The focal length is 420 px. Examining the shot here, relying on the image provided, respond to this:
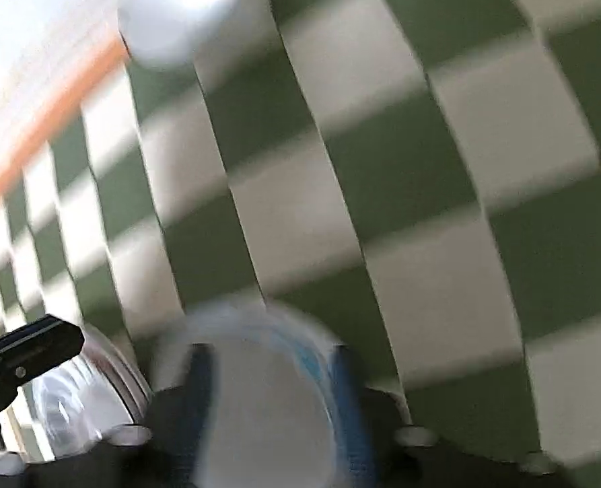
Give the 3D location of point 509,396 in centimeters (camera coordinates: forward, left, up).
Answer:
(19.9, -11.6, -8.3)

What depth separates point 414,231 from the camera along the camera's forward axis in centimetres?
22.3

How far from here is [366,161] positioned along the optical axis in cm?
23.5

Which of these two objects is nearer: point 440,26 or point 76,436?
point 440,26

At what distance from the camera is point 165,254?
1.022 feet

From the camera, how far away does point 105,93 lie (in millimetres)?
347

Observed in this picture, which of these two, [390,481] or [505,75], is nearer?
[390,481]

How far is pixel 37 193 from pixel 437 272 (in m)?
0.431

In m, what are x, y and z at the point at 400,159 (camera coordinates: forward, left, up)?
(0.226, -0.056, 0.047)

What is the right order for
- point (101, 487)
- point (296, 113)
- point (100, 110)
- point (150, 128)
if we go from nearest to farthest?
point (101, 487)
point (296, 113)
point (150, 128)
point (100, 110)

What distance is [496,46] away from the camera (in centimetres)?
19.5

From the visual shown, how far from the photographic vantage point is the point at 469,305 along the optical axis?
0.210 m

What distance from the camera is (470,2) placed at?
0.653 feet

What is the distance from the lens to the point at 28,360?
15.1cm

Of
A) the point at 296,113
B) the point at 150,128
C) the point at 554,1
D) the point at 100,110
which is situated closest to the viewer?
the point at 554,1

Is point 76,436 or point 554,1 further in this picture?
point 76,436

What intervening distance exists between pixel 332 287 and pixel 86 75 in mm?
331

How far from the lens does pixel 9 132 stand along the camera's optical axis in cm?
45.3

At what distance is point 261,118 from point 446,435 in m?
0.229

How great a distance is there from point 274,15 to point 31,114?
1.173 ft

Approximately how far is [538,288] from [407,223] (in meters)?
0.081

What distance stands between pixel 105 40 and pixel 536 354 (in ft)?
1.454

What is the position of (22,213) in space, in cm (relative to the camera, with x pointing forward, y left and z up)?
(43.5, 34.3, 3.9)
